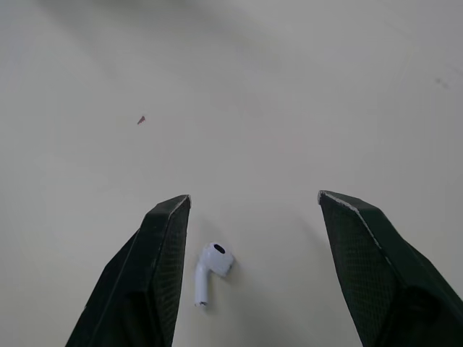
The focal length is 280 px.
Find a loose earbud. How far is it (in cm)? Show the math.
Location: (209, 269)
Opposite edges: (194, 292), (224, 248)
Apparent size = √((224 − 194)² + (292 − 248)²) = 53 px
True size ≈ 2.4 cm
Distance from the camera = focal length × true size / apparent size = 280 × 2.4 / 53 = 12.7 cm
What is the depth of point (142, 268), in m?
0.06
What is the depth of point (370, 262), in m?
0.07
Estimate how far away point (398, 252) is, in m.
0.06
